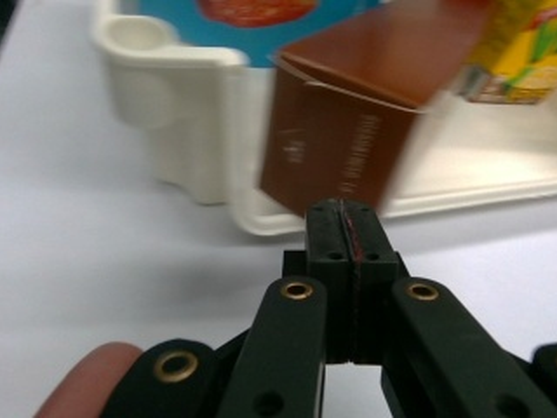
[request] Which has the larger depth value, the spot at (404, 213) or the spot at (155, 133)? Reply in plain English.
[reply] Of the spot at (404, 213) and the spot at (155, 133), the more distant from the viewpoint is the spot at (404, 213).
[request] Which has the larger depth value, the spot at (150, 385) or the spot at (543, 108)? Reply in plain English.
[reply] Of the spot at (150, 385) and the spot at (543, 108), the more distant from the viewpoint is the spot at (543, 108).
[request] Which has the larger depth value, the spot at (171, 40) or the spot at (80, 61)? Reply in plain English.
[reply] Of the spot at (171, 40) and the spot at (80, 61), the more distant from the viewpoint is the spot at (80, 61).
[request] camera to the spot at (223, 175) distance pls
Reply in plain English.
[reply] The range from the camera to the spot at (223, 175) is 14.7 cm.
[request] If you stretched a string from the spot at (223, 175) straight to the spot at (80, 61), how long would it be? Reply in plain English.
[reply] Taking depth into account, the spot at (223, 175) and the spot at (80, 61) are 12.4 cm apart.
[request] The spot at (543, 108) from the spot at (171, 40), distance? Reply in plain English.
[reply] The distance of the spot at (543, 108) from the spot at (171, 40) is about 28.1 cm.
